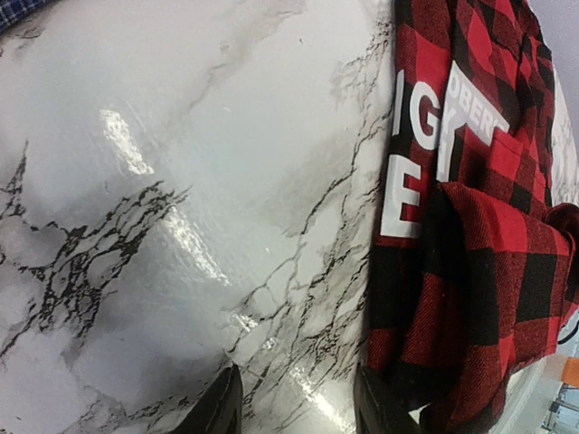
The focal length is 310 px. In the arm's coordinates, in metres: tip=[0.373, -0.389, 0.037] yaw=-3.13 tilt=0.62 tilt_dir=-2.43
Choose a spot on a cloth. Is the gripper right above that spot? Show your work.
Cloth: at (473, 282)
Where the gripper would land: (270, 355)
Offset right in the image ≈ 0.069 m
Offset up in the image ≈ 0.027 m
Image right, in the arm's axes = (cos(yaw), sin(yaw)) = (cos(-3.13), sin(-3.13)) = (-1.000, -0.012)
Image up, in the arm's axes = (-sin(yaw), cos(yaw)) = (0.012, -1.000)
Move = offset right × image right + offset up × image up = 0.069 × (-1.000, -0.012) + 0.027 × (0.012, -1.000) = (-0.069, -0.028) m
Goal = tip + move = (0.373, -0.389) + (-0.069, -0.028) = (0.304, -0.417) m
Distance to move = √((-0.069)² + (-0.028)²) = 0.074 m
Lined up (within 0.02 m)? 0.074 ≥ 0.02, so no
